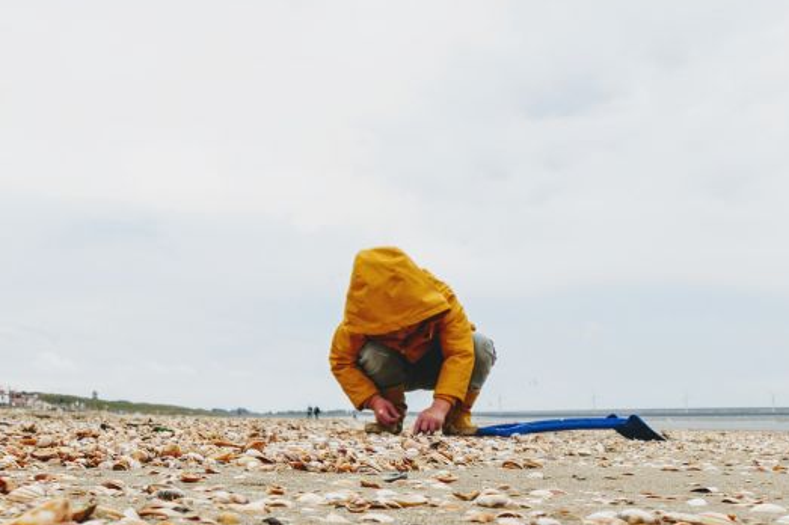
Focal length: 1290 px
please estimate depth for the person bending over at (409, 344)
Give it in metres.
4.395 metres
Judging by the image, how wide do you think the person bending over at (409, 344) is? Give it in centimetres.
47.5 centimetres
